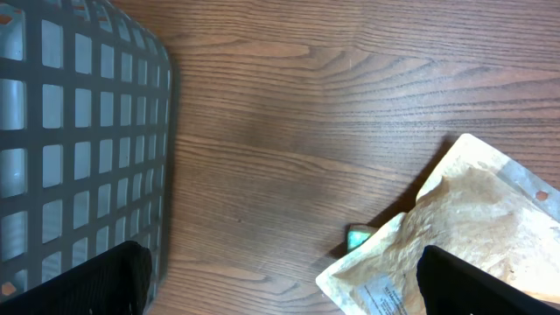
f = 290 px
Aligning the TCP with the beige pouch @ (477, 215) requires a shift to the right.
The approach-axis offset between the TCP and the beige pouch @ (477, 215) is 122 mm.
